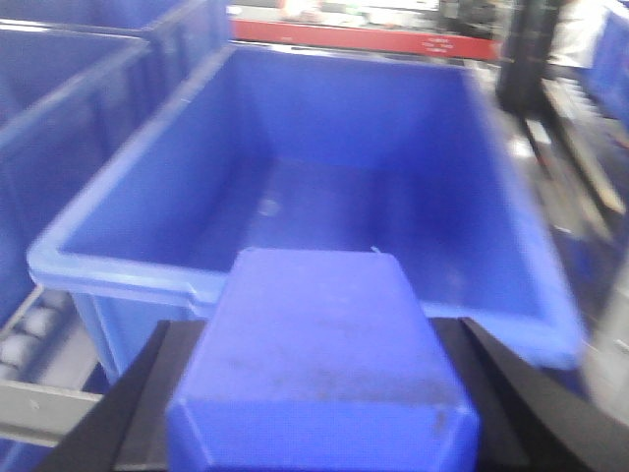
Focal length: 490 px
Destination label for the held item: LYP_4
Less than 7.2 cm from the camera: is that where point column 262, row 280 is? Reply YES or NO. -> NO.
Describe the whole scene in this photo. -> A blue object with a flat top is close to the camera, between the dark fingers of a gripper. Behind it is an open blue bin resting on a metal frame with rollers. Another blue container stands to the left, and the background is blurry.
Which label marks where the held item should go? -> LYP_4
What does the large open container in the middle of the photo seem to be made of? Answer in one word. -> Plastic
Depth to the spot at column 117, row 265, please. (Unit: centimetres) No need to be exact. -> 33 cm.
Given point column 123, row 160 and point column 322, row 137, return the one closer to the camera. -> Point column 123, row 160.
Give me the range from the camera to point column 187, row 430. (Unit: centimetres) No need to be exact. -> 6 cm.
